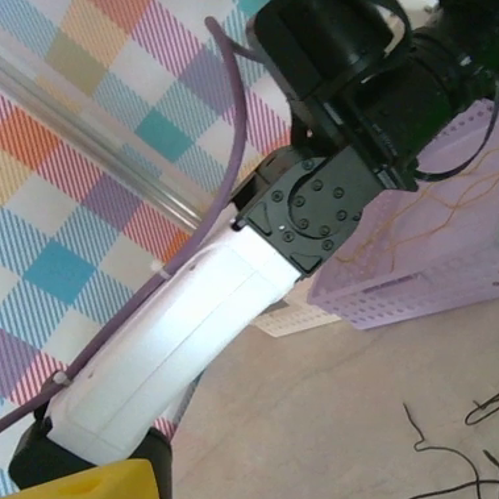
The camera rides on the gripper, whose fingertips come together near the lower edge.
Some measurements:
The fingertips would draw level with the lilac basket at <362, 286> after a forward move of 412 millimeters.
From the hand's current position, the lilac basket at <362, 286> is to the right.
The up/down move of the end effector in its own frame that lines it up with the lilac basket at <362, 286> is 161 millimeters down.
